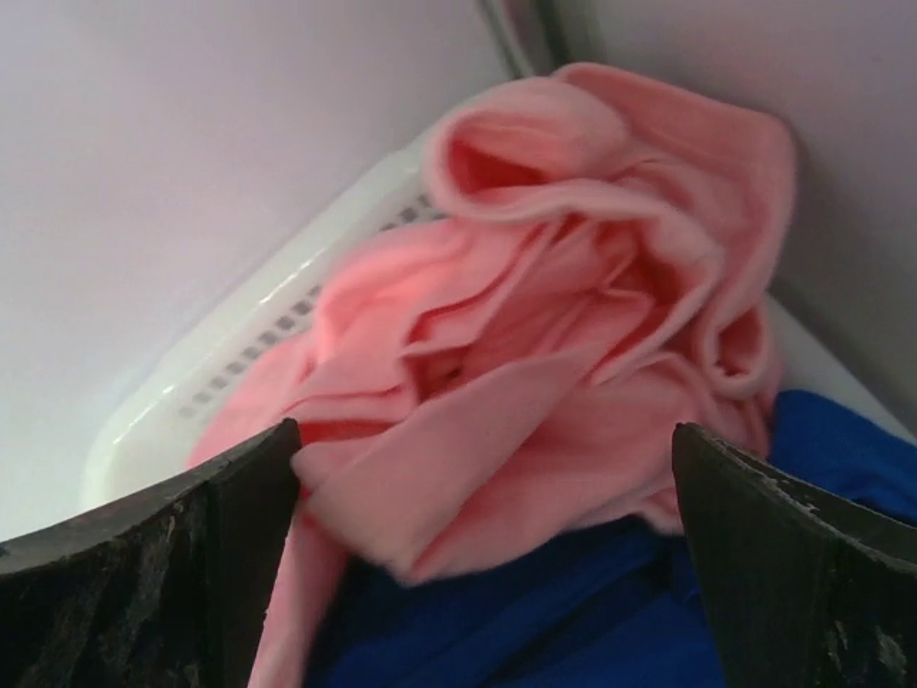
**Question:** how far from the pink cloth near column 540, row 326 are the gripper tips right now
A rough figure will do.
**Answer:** roughly 4 cm

